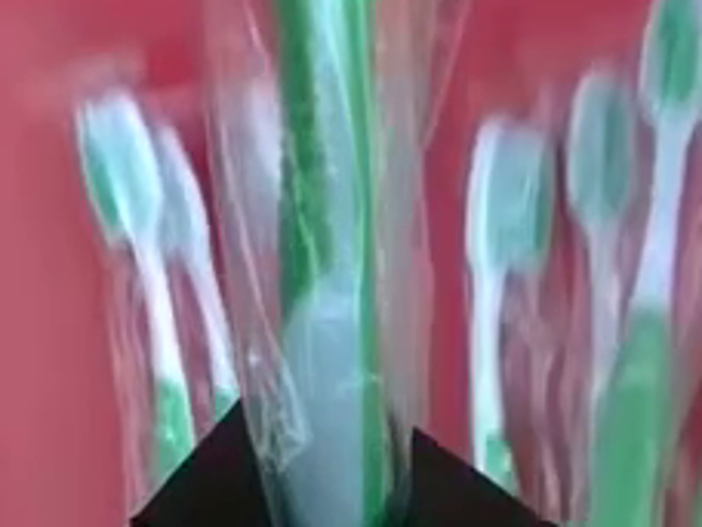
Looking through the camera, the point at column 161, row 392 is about 0.23 meters away.
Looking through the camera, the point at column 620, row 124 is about 0.20 meters away.
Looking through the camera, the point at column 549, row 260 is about 0.21 meters away.
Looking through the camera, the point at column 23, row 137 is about 0.22 meters away.
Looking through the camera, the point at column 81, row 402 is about 0.23 meters away.
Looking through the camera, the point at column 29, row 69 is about 0.21 meters away.
